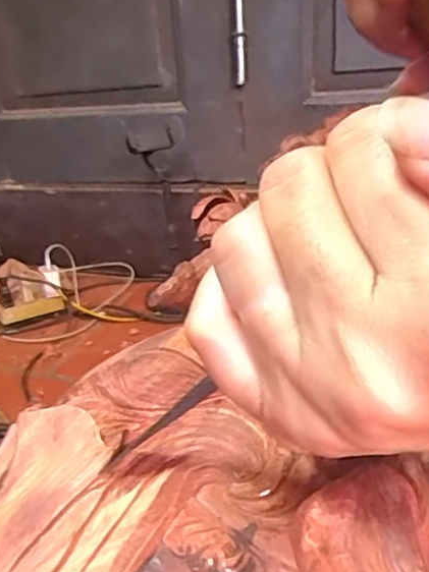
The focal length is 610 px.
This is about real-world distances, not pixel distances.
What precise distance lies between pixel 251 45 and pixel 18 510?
0.832 metres

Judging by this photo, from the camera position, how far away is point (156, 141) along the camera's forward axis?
90.5 centimetres

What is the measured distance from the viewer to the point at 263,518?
18.0cm

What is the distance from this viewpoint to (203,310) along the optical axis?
14.1 centimetres

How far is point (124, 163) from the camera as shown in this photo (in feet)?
3.325

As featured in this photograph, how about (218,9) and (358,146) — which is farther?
(218,9)

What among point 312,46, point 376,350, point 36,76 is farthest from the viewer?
point 36,76

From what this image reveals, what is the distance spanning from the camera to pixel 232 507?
0.181m

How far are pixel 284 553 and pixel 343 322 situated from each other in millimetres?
92

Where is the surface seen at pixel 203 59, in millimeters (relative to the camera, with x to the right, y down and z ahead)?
(-18, -341, 939)

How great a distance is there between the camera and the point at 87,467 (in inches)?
7.35

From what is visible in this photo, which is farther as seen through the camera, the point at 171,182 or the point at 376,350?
the point at 171,182

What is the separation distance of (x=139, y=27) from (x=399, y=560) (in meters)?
0.945

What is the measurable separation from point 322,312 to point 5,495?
11.8 centimetres

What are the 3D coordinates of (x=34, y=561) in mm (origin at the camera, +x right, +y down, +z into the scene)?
(-50, 77, 162)

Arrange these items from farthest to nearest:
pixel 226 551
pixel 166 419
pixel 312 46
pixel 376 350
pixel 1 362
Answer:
pixel 312 46 → pixel 1 362 → pixel 166 419 → pixel 226 551 → pixel 376 350

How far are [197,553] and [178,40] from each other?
2.881ft

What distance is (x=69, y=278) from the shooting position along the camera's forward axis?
3.517 feet

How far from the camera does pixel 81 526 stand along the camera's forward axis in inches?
6.78

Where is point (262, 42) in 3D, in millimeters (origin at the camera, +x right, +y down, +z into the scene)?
(66, -343, 887)

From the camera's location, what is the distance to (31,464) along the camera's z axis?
185 millimetres

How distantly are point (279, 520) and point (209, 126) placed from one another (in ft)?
2.777

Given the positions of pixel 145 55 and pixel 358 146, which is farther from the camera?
pixel 145 55
